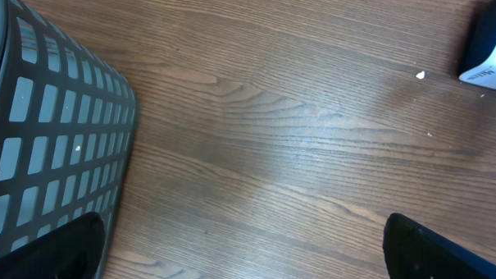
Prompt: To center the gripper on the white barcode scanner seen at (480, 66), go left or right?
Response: right

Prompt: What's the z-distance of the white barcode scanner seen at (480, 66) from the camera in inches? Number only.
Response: 12.8

